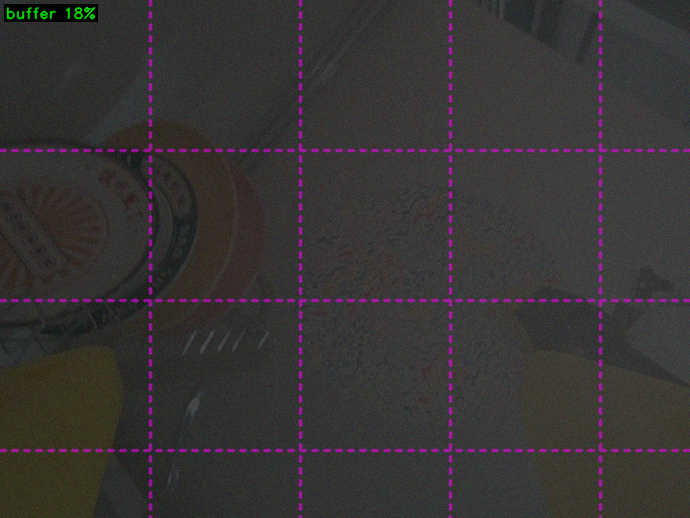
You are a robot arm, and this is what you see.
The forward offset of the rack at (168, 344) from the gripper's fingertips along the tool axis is 9 inches.
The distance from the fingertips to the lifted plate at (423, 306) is 15 inches.
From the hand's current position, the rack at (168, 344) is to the left.
